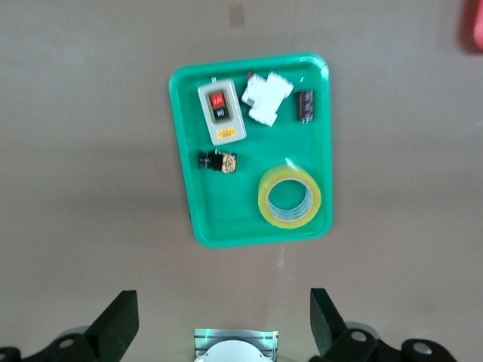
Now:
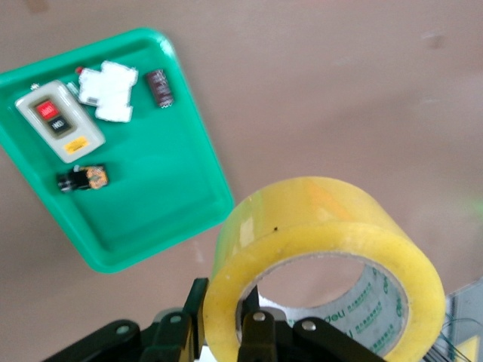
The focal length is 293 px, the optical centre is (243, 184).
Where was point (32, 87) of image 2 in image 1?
[213, 79]
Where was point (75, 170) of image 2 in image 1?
[215, 152]
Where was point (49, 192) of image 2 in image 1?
[189, 164]
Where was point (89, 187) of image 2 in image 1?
[220, 170]
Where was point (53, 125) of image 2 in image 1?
[217, 113]
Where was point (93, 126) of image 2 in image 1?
[243, 122]
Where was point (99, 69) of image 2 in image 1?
[266, 78]
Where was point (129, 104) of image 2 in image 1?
[276, 112]
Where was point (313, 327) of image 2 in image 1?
on the gripper
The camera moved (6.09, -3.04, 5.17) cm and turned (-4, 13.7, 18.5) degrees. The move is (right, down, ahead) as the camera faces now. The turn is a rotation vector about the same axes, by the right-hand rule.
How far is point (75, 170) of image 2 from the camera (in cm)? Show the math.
Same point in image 1: (215, 152)
Lens distortion: small
Without the rotation = (215, 152) rotated by (4, -13.7, -18.5) degrees = (129, 152)
Shift in x = 129 − 75 = 54 px
Pixels from centre = 129 − 243 = -114 px
Depth = (focal length × move right − pixels from centre × move ahead) ÷ shift = (293 × 6.09 − (-114) × 5.17) ÷ 54 = (1784.37 − (-589.38)) ÷ 54 = 2373.75 ÷ 54 = 44.0 cm
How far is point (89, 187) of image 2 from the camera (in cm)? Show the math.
Same point in image 1: (220, 170)
Lens distortion: small
Without the rotation = (220, 170) rotated by (4, -13.7, -18.5) degrees = (141, 169)
Shift in x = 141 − 89 = 52 px
Pixels from centre = 141 − 243 = -102 px
Depth = (focal length × move right − pixels from centre × move ahead) ÷ shift = (293 × 6.09 − (-102) × 5.17) ÷ 52 = (1784.37 − (-527.34)) ÷ 52 = 2311.71 ÷ 52 = 44.5 cm
